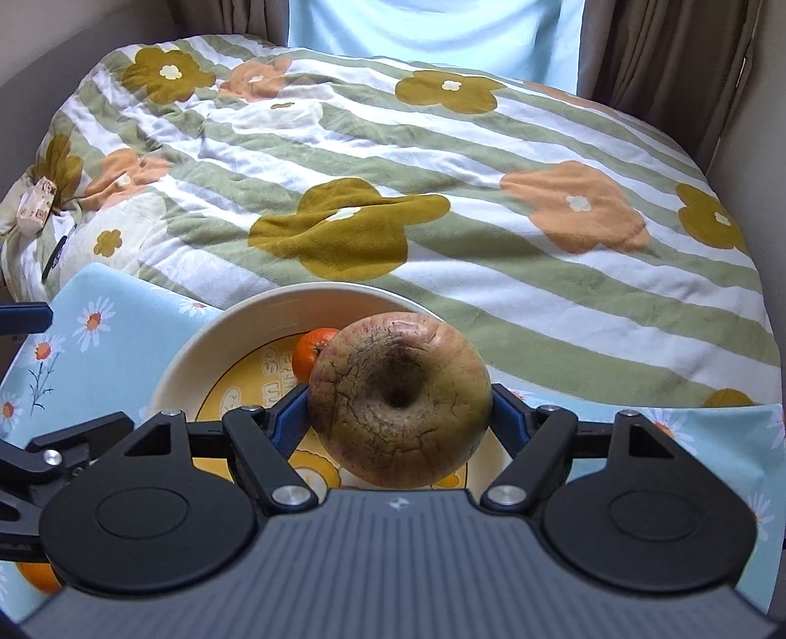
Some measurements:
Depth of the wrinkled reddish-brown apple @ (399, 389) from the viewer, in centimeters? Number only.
11.4
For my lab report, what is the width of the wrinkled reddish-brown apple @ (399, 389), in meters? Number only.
0.060
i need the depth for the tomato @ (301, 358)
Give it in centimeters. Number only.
19.4
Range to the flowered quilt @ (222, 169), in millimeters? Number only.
662
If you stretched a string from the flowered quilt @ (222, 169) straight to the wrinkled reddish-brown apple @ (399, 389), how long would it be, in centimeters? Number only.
72.4
